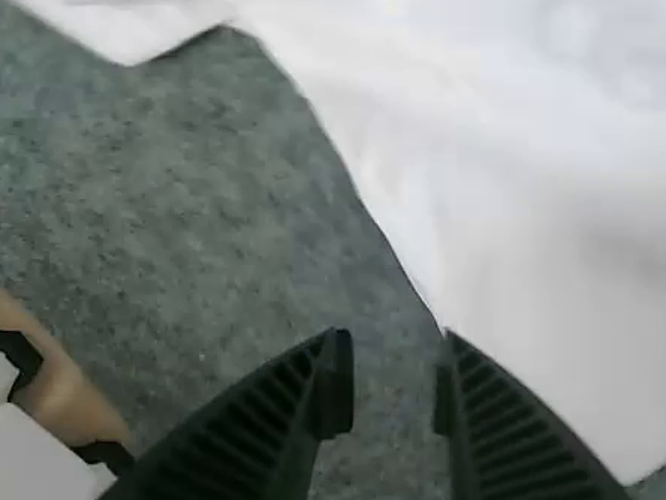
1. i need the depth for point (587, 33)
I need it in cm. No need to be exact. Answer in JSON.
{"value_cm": 18}
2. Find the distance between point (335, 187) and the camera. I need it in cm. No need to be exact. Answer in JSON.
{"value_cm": 21}
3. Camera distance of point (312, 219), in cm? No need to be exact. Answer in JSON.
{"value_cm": 21}
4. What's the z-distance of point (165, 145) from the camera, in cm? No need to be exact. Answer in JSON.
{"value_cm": 21}
